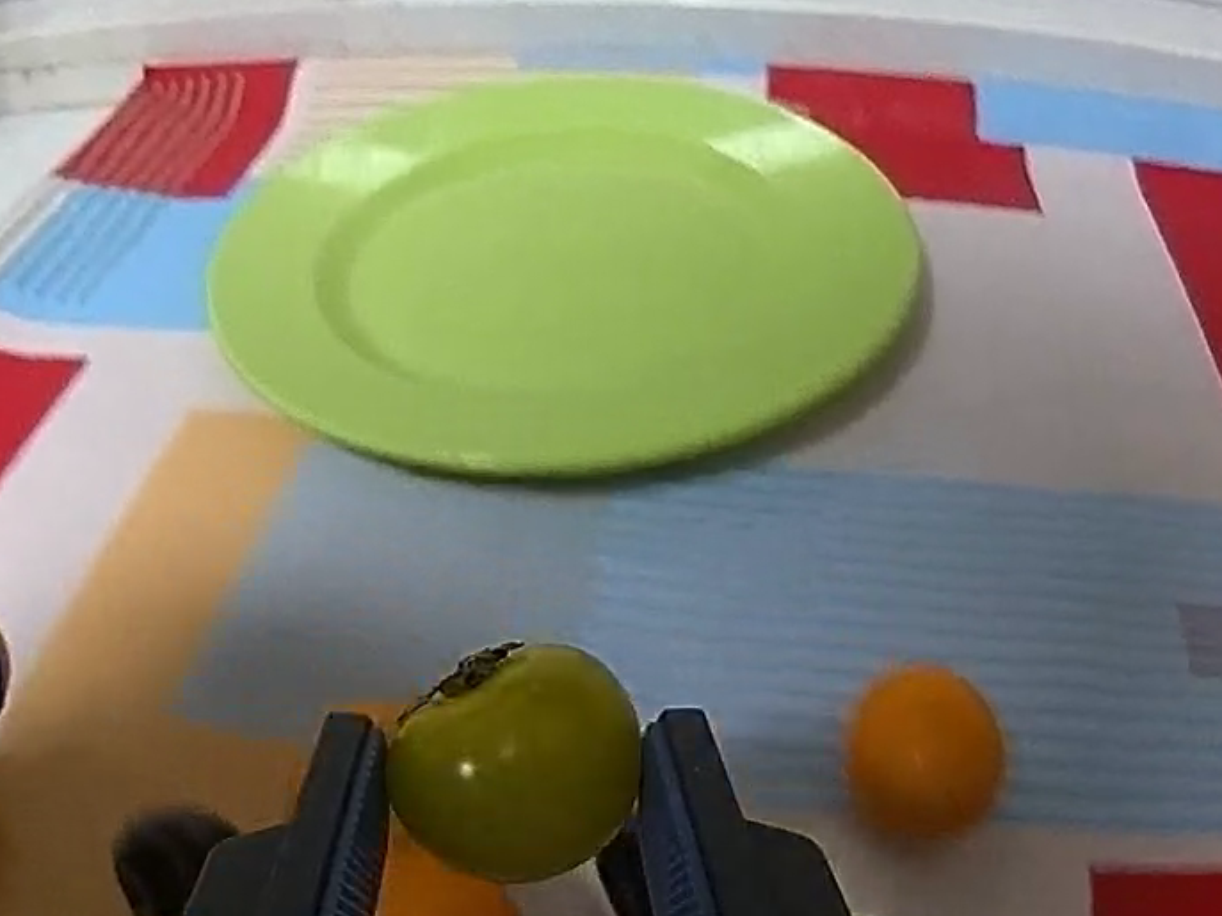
- How far away from the viewer does the green fruit sit in m? Roughly is fine.
- Approx. 0.11 m.
- How broad is the green fruit in m? Roughly is fine.
- Approx. 0.03 m.
- How far is the orange seen at <925, 762> to the green fruit seen at <511, 769> in m? Roughly is fine.
- Approx. 0.10 m.
- Estimate depth: the orange seen at <925, 762>. I need it in m. Roughly is fine.
- Approx. 0.18 m.
